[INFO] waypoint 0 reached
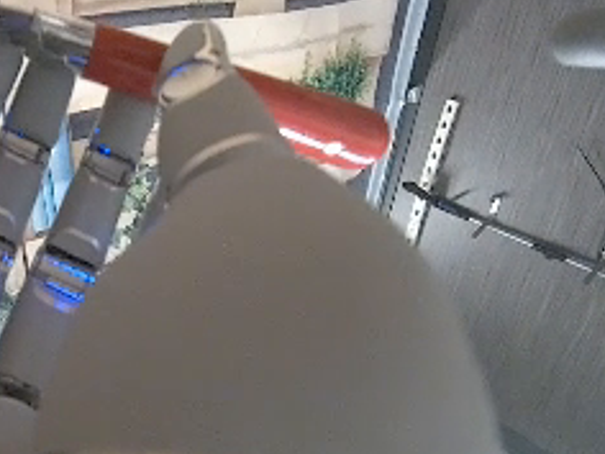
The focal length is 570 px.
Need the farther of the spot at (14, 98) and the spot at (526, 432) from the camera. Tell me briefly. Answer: Farther: the spot at (526, 432)
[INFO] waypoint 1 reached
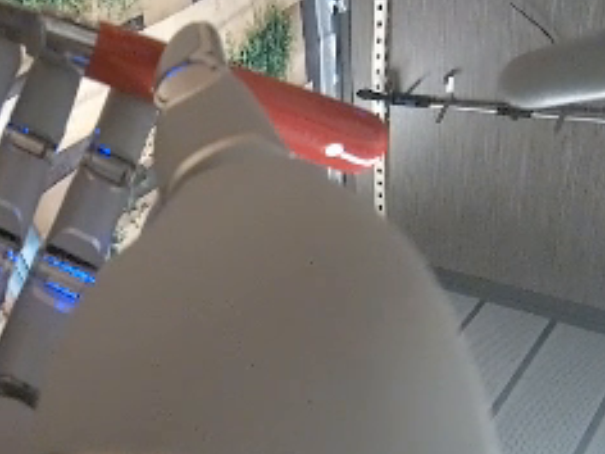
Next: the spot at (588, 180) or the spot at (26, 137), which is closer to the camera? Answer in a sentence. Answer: The spot at (26, 137) is nearer the lens.
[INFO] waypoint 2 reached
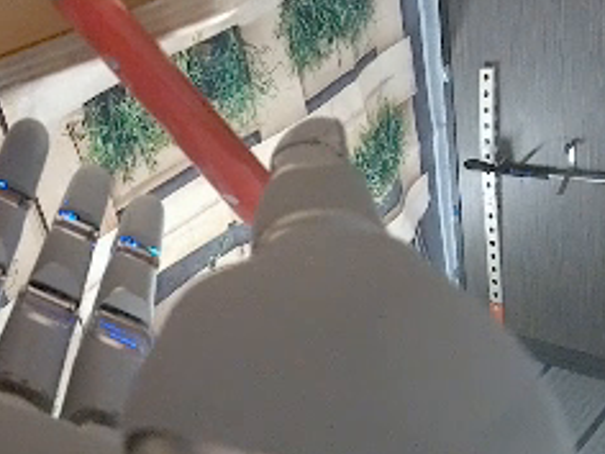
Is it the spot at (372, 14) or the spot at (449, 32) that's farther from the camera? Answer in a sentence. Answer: It's the spot at (449, 32).
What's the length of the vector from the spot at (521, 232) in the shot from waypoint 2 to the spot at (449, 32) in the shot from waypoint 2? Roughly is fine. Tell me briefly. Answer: approx 0.7 m
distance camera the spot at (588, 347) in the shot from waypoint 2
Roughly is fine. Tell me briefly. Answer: Estimated at 2.3 m.
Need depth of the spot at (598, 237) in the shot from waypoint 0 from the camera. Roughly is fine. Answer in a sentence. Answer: That's 2.0 m.
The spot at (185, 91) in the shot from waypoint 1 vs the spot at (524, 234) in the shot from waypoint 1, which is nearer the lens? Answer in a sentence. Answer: That's the spot at (185, 91) in the shot from waypoint 1.
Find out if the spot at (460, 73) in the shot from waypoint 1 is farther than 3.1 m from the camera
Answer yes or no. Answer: no
